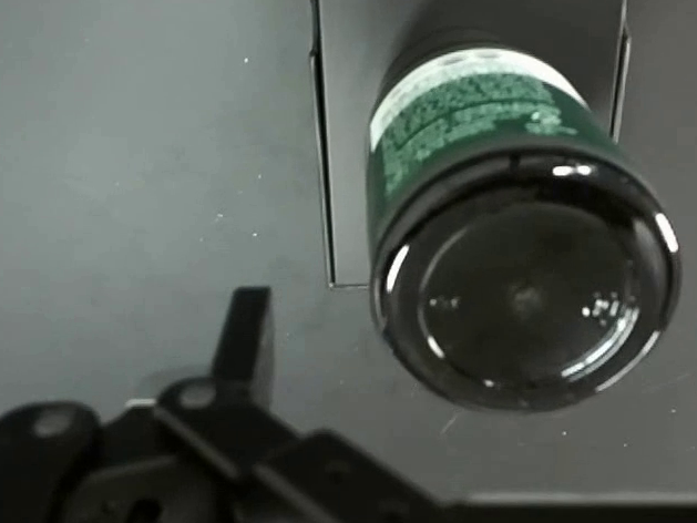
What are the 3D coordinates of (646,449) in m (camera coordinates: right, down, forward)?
(0.162, 0.102, 0.447)

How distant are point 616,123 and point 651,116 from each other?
0.092 metres

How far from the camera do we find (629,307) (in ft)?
0.550

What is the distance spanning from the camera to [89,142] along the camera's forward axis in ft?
1.179

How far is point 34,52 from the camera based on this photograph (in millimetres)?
339

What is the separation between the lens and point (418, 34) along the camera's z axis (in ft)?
0.837

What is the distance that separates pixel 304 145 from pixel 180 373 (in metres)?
0.146

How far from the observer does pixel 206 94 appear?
1.140ft

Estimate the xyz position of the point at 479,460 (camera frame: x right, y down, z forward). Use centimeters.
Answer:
(7.2, 11.0, 45.4)

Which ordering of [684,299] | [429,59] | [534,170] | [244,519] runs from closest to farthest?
[244,519] < [534,170] < [429,59] < [684,299]

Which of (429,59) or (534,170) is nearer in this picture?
(534,170)

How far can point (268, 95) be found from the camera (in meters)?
0.347

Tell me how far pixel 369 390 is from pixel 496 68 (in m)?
0.258

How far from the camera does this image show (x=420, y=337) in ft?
0.570

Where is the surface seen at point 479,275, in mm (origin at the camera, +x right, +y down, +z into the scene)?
(27, 3, 165)

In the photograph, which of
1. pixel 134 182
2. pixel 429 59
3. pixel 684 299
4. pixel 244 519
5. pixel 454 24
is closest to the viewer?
pixel 244 519

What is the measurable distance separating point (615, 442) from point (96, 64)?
0.327m

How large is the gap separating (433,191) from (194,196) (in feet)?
0.757

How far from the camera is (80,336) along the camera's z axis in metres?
0.415

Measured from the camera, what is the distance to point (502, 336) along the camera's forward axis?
0.173 meters

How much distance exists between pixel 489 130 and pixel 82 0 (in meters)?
0.227

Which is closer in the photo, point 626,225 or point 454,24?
point 626,225

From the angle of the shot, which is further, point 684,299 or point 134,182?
point 684,299
